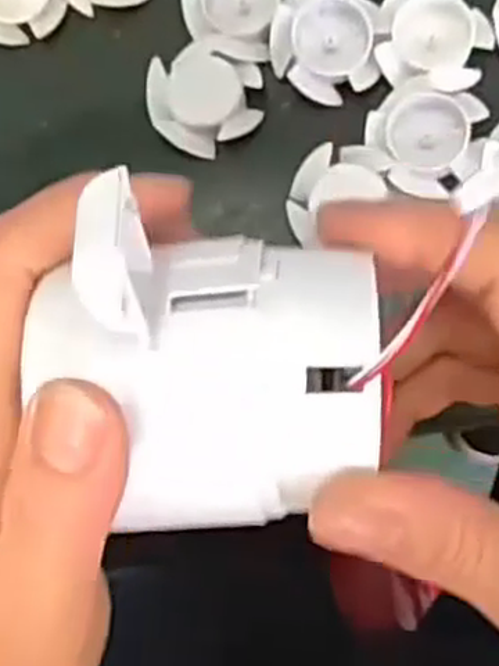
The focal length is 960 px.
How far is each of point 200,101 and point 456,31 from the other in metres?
0.094

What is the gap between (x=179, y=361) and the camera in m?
0.178

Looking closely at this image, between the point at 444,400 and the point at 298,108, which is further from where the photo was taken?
the point at 298,108

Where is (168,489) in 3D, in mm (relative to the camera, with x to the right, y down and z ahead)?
(-15, 30, 183)

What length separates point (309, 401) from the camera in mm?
178

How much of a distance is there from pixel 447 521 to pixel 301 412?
35 millimetres

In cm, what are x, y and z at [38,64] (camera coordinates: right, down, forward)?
(-7.9, -10.1, 36.4)

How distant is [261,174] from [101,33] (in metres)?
0.083

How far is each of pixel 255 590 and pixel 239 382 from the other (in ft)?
1.070

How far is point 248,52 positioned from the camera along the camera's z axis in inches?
13.70

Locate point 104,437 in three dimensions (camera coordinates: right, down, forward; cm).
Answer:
(-2.4, 1.8, 16.2)

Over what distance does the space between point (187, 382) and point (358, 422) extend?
0.107 feet

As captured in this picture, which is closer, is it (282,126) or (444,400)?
(444,400)

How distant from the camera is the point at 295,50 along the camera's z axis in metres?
0.347

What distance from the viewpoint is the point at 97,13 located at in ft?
1.192

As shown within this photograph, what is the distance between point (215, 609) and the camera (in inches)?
18.70

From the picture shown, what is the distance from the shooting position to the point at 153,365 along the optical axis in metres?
0.178

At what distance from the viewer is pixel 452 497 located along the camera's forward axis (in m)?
0.183

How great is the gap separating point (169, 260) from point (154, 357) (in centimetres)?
2.2

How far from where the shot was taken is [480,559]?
7.31 inches
